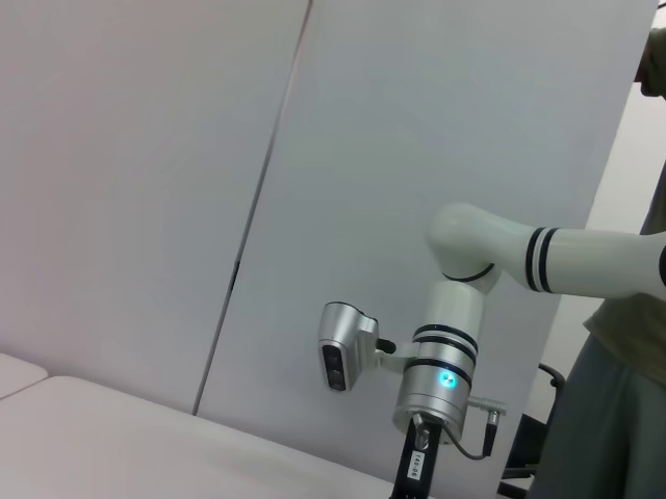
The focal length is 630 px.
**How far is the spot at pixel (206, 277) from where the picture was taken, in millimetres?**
Close to 787 millimetres.

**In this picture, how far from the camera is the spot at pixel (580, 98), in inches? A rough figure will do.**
Looks like 29 inches.

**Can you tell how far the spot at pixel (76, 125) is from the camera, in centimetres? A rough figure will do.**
Roughly 78 centimetres.

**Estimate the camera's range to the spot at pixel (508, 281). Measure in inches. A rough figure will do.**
Estimated at 30 inches.

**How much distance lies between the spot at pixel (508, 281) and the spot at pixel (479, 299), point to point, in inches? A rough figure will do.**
About 6 inches, straight-line.

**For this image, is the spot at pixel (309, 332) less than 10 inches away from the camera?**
No

